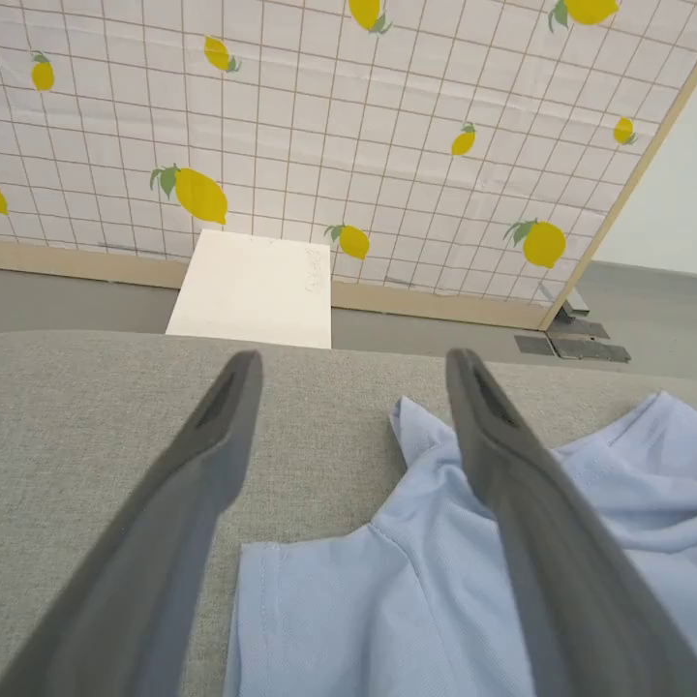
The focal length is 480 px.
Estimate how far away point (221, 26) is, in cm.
56.1
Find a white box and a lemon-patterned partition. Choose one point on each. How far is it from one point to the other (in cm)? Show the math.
White box: pixel (254, 289), depth ≈ 67.5 cm
Lemon-patterned partition: pixel (259, 126), depth ≈ 64.4 cm
Offset across the image ≈ 21.8 cm
Depth offset = 67.5 - 64.4 = 3.1 cm
Distance = sqrt(offset across the image^2 + depth offset^2) = sqrt(21.8^2 + 3.1^2) = 22.0 cm
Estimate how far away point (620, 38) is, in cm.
57.5
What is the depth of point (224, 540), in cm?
22.2
